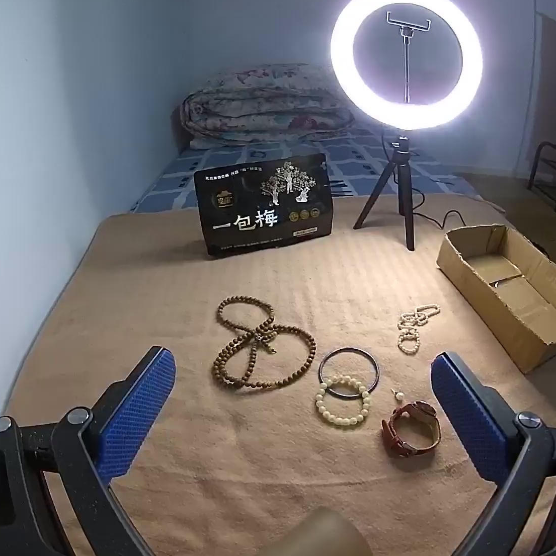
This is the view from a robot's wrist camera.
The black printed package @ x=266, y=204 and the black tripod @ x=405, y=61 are 346 millimeters apart.
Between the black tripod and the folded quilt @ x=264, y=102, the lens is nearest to the black tripod.
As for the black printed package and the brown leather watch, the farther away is the black printed package.
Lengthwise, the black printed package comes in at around 237 millimeters.
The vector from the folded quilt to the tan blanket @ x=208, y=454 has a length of 1188 millimeters.
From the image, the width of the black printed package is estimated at 153 millimeters.
